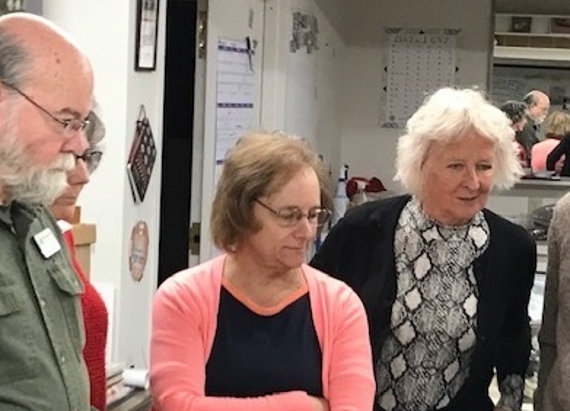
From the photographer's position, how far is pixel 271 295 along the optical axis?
6.49 ft

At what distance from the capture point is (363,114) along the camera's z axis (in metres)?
5.61

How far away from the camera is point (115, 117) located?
3113 millimetres

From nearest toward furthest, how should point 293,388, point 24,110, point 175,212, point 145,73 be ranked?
point 24,110 → point 293,388 → point 145,73 → point 175,212

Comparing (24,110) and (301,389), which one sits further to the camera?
(301,389)

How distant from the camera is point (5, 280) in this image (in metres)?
1.41

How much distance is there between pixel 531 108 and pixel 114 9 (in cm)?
277

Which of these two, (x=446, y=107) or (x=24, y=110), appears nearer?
(x=24, y=110)

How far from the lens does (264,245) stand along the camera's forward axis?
77.6 inches

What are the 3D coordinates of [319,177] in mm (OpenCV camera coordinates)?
(62, -50, 2044)

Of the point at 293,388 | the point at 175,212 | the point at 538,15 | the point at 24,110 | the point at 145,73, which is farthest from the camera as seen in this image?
the point at 538,15

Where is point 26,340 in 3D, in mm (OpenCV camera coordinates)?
(-319, 167, 1420)

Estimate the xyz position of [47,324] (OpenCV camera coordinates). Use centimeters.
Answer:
(-30, 15, 146)

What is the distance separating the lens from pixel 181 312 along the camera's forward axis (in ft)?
6.35

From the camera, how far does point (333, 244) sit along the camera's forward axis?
88.8 inches

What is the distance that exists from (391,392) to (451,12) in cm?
355

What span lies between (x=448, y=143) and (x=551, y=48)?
3327 mm

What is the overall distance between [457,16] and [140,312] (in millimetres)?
2721

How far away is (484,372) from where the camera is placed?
7.20ft

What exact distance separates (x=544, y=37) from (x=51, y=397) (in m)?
4.28

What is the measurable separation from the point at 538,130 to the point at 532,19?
20.3 inches

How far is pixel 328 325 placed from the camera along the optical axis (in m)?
1.97

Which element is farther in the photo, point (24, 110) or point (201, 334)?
point (201, 334)
